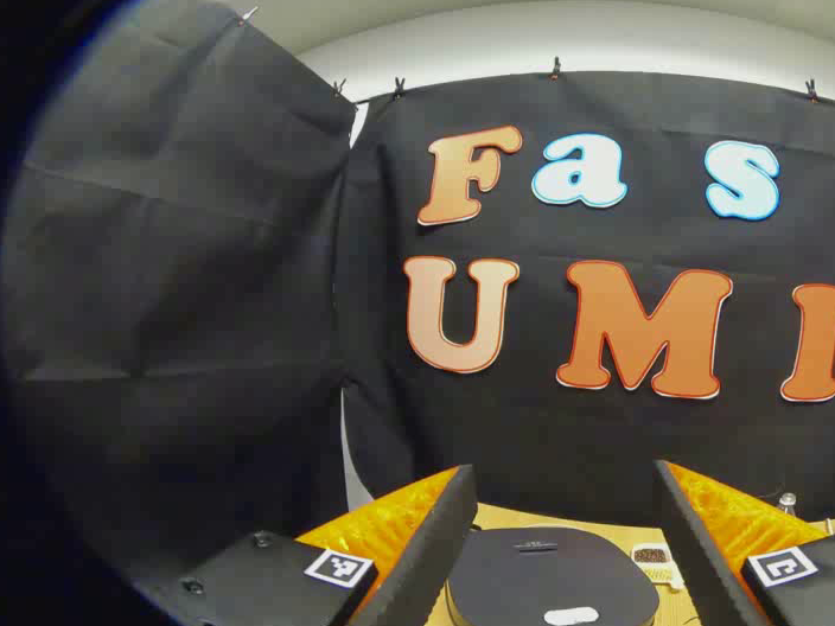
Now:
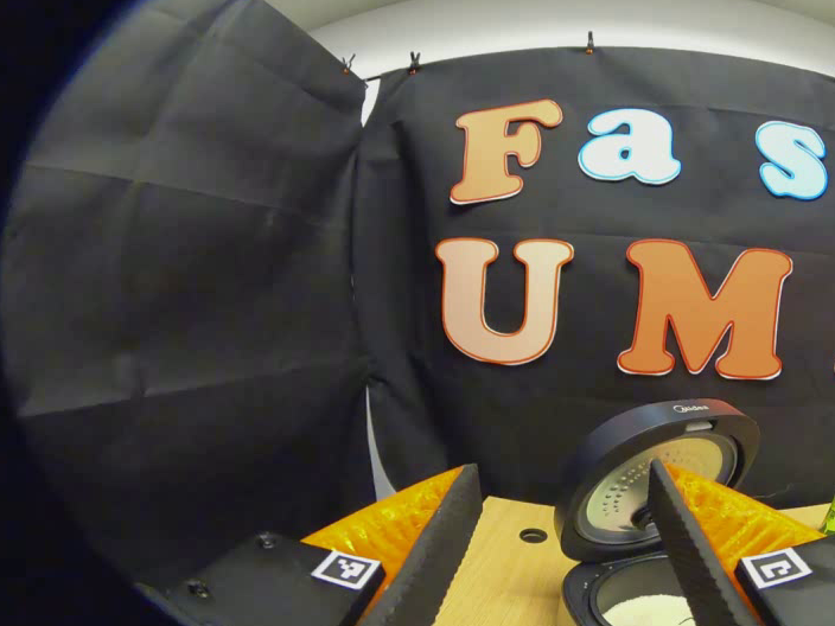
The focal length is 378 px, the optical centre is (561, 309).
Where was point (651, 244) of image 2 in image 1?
[591, 265]
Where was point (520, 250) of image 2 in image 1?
[473, 269]
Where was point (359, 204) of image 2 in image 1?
[345, 221]
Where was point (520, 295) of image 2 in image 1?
[472, 310]
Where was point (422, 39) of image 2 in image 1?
[410, 62]
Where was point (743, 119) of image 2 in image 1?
[695, 140]
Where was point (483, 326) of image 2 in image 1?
[440, 337]
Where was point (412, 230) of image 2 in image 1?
[387, 246]
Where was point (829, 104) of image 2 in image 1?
[790, 121]
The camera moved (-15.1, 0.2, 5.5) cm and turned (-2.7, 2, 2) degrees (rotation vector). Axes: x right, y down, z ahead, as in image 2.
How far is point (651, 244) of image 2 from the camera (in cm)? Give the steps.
In image 1: (591, 265)
Lens distortion: too large to triangulate
Estimated depth: about 73.9 cm
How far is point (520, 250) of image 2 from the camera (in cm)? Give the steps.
In image 1: (473, 269)
Lens distortion: too large to triangulate
Estimated depth: about 80.9 cm
